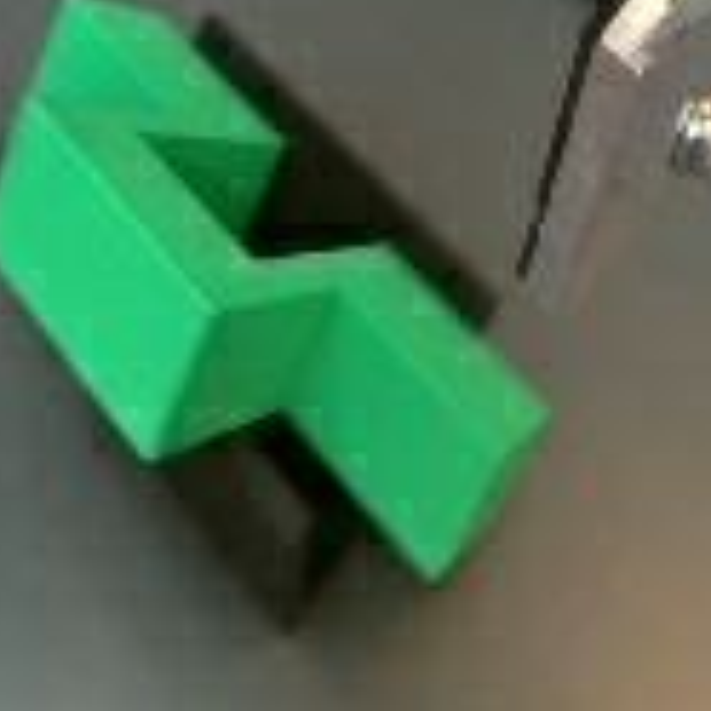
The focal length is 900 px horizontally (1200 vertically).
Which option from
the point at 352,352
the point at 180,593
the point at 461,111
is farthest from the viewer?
the point at 461,111

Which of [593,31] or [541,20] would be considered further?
[541,20]

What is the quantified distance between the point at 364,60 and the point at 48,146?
0.567 ft

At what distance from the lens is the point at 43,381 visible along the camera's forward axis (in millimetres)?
269

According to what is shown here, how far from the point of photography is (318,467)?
25.8 cm

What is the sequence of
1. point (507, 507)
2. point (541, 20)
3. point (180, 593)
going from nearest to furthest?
1. point (180, 593)
2. point (507, 507)
3. point (541, 20)

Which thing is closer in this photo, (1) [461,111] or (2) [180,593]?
(2) [180,593]

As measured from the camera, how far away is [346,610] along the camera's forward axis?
0.832ft

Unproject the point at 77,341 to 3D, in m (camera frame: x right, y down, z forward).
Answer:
(-0.060, -0.002, 0.192)

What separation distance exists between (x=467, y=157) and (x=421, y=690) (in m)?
0.145

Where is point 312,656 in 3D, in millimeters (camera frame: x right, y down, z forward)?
(-12, 60, 248)

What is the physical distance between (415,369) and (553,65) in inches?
6.70

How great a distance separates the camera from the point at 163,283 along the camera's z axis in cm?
17.9

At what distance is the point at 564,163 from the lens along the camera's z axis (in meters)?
0.121

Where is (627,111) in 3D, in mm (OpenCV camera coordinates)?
(33, -22, 108)

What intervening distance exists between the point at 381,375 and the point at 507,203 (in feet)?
0.382

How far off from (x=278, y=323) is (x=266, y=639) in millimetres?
76

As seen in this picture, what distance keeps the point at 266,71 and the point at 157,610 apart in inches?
4.98

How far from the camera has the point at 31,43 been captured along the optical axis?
324 millimetres

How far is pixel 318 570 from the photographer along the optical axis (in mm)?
248

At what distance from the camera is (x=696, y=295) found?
31.1cm

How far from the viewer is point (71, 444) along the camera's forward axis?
26.3 cm
